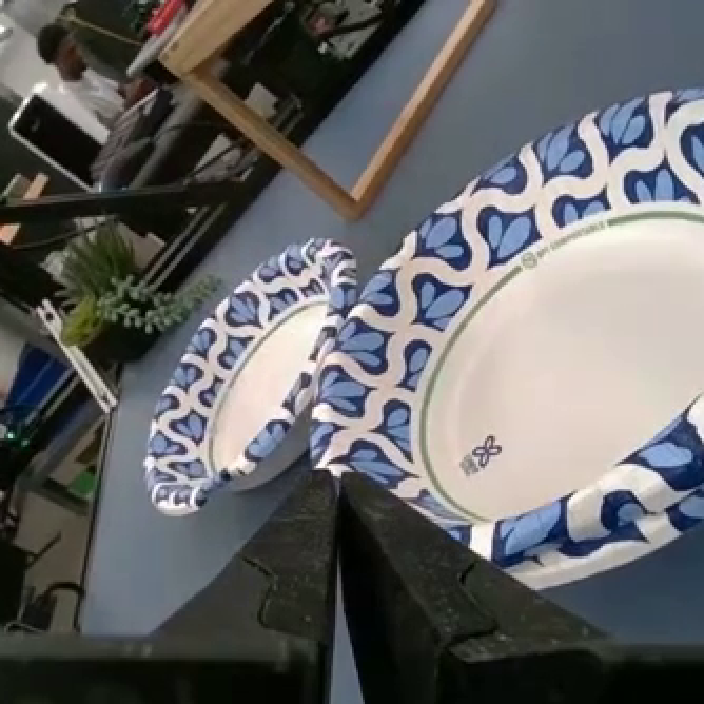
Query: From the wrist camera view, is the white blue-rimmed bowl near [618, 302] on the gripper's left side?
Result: nope
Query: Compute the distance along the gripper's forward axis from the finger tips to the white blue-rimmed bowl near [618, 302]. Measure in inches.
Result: 5.4 inches
